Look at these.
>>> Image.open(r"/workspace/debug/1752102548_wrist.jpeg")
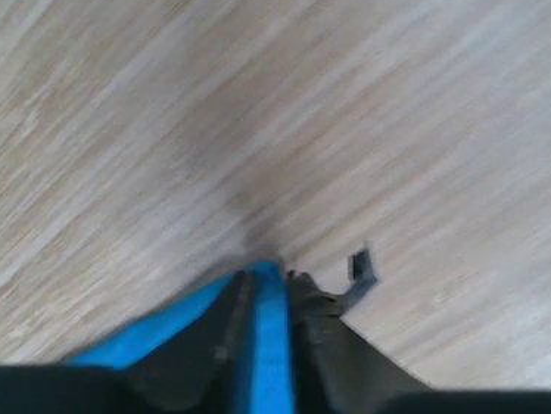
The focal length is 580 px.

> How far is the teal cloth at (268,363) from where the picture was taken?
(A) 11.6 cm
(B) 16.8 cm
(B)
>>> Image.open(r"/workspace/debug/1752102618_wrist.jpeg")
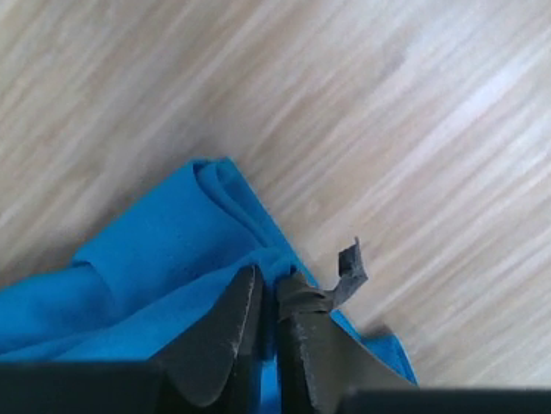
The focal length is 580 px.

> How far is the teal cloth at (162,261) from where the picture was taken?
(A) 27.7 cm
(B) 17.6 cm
(B)
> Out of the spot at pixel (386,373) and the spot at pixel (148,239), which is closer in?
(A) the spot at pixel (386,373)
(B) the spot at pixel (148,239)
(A)
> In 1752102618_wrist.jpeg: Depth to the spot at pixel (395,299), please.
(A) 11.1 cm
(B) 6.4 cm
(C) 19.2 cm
(C)
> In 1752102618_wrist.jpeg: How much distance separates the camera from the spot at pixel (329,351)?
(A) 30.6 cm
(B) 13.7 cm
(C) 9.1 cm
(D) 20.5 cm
(C)
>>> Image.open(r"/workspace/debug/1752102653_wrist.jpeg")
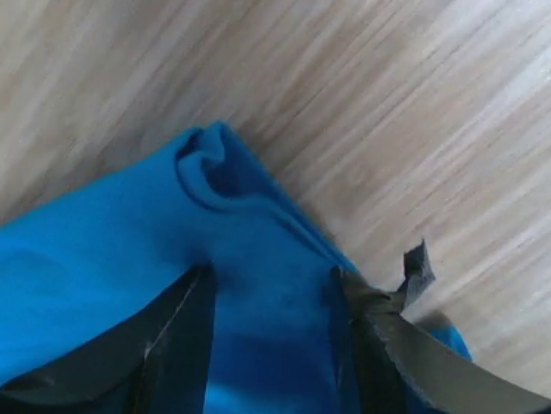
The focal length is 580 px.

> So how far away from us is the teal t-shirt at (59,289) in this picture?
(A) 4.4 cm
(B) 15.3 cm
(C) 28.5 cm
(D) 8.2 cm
(B)
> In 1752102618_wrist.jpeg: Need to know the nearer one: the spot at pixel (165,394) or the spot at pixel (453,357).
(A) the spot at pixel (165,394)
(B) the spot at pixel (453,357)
(A)
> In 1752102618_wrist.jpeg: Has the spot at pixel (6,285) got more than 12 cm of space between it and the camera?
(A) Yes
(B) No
(A)
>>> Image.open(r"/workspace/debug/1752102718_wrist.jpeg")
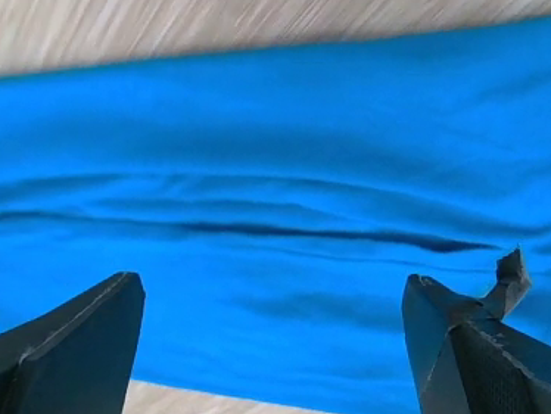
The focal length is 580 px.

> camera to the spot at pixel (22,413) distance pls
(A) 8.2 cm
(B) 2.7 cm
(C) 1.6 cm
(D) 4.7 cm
(A)
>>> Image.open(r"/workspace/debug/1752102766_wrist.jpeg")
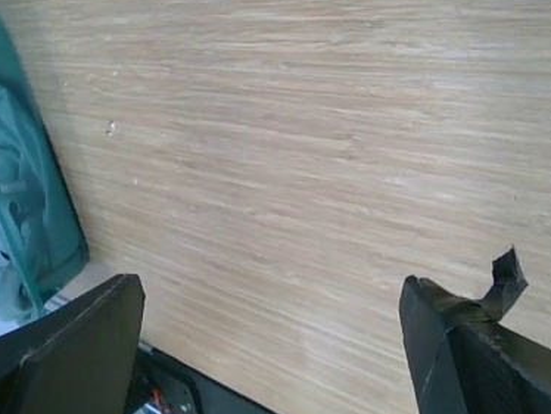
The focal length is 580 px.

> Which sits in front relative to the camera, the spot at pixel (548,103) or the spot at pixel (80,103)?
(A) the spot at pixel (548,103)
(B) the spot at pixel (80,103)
(A)
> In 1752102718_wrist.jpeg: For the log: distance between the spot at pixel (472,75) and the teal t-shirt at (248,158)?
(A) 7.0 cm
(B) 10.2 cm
(B)
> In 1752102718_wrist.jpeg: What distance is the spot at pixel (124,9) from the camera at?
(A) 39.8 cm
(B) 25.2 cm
(B)
